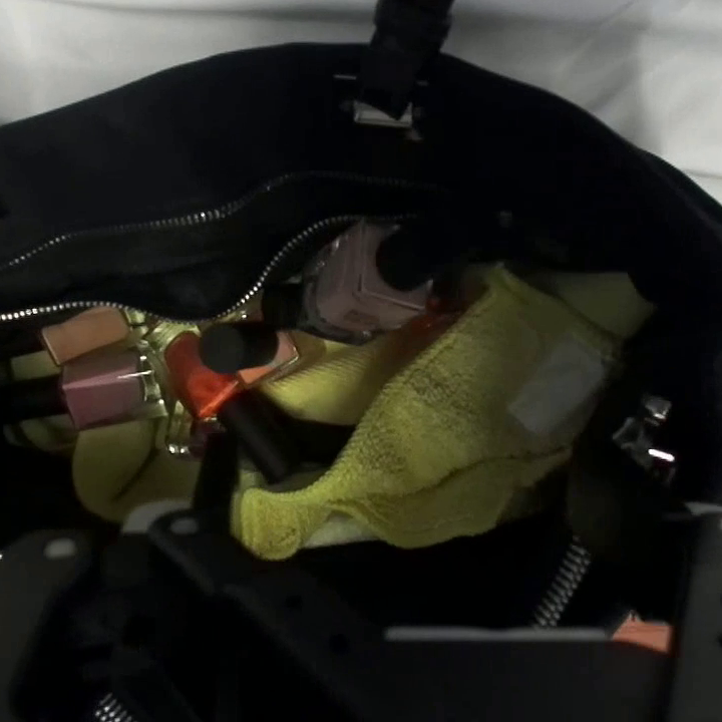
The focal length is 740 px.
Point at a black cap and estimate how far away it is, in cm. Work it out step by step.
Position in the image: (239, 344)
Opposite edges: (200, 352), (278, 341)
Span in the image = √((278 − 200)² + (352 − 341)²) = 79 px
Real span ≈ 2.9 cm
Distance = focal length × real span ÷ span in the image = 740 × 2.9 ÷ 79 = 27.2 cm
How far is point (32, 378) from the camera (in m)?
0.314
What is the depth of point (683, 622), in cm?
9.0
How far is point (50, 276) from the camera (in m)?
0.229
